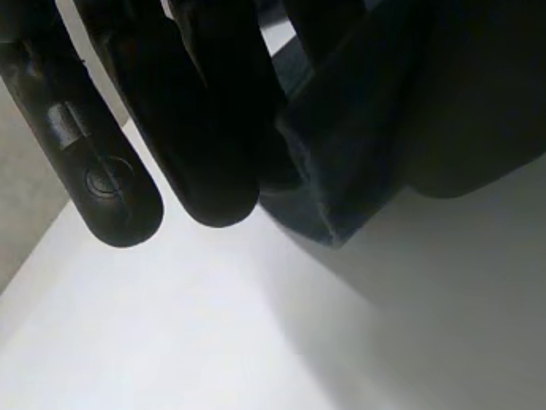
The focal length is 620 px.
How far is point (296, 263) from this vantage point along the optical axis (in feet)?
0.857

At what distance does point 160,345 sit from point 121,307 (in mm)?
82

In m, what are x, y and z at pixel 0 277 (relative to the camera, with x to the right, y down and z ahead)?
(-0.299, 0.080, 0.683)

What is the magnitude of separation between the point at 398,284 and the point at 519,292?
47 millimetres

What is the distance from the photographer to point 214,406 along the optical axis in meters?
0.249

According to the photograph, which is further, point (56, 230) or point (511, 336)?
point (56, 230)

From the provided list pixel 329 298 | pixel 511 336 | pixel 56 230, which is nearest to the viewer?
pixel 511 336

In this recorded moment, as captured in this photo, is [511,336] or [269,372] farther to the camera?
[269,372]

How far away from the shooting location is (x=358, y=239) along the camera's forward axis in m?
0.237

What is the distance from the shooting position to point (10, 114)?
637 millimetres

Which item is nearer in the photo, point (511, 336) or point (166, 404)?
point (511, 336)

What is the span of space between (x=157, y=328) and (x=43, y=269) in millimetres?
311

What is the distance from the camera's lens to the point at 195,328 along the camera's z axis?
0.297m

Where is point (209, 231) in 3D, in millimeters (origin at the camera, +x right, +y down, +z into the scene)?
(-35, 15, 346)

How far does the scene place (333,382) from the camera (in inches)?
8.01

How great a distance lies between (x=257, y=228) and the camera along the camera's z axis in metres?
0.305

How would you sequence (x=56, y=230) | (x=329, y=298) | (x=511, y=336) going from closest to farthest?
(x=511, y=336) < (x=329, y=298) < (x=56, y=230)

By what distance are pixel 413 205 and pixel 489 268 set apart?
4.9 cm

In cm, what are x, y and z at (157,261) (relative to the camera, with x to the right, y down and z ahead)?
(-7.1, 3.5, 38.3)

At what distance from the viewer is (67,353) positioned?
419mm

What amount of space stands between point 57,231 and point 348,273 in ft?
1.564

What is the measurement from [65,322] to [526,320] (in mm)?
374

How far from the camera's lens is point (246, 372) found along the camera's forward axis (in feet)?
0.805
